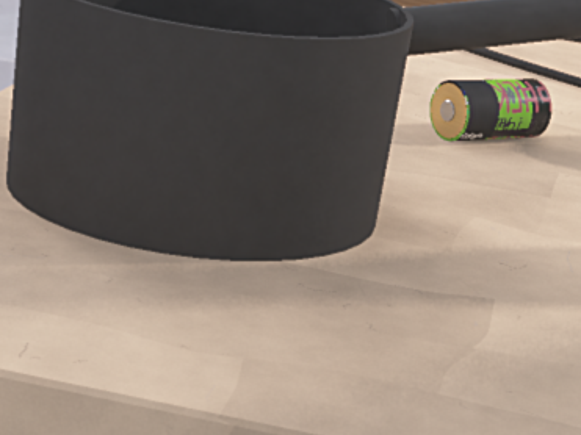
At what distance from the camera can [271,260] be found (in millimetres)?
772

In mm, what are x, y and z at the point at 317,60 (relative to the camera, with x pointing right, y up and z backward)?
(11, 63, -748)

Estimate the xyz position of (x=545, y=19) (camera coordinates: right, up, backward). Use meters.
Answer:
(0.116, 0.090, -0.845)

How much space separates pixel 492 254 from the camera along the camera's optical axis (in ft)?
2.701

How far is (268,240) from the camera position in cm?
76.8

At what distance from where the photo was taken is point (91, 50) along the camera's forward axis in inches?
29.53

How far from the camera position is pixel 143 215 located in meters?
0.760

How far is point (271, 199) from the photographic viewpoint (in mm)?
762

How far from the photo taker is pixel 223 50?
73.5 centimetres

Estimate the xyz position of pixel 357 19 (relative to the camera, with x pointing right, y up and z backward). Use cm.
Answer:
(3.1, 9.2, -86.8)

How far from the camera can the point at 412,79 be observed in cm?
114.2

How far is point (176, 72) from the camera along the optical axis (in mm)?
739
